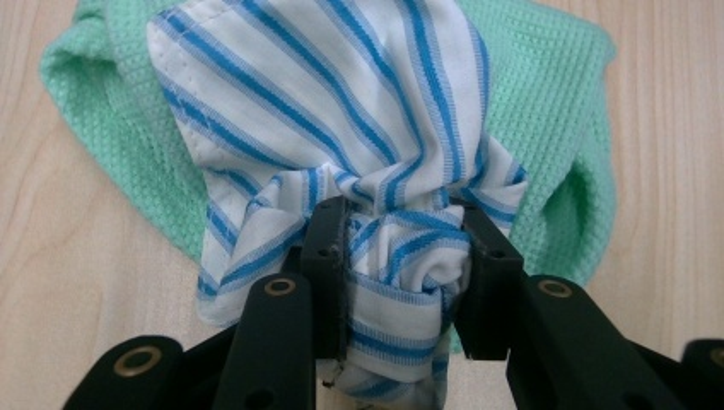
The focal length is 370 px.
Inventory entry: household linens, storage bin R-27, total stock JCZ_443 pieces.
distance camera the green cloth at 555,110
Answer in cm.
10 centimetres
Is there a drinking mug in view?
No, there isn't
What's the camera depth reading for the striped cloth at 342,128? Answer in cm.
9 centimetres
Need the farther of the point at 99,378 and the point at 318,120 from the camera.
the point at 318,120
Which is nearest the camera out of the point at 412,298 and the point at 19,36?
the point at 412,298
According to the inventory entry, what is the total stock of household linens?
The total stock of household linens is JCZ_443 pieces.
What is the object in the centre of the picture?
A blue-and-white striped cloth
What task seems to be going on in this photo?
A gripper seems to be picking up a striped cloth from on top of a green one.
